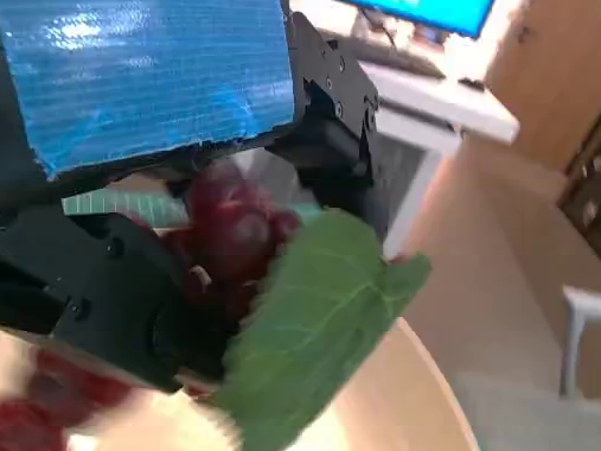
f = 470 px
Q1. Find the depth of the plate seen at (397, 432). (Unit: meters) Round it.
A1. 0.27 m

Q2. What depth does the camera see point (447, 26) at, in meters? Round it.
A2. 1.25 m

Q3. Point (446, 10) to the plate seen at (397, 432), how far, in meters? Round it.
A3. 1.23 m

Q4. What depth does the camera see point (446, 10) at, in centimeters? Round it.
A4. 123 cm

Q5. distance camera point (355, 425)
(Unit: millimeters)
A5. 282 mm

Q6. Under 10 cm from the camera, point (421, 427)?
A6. no

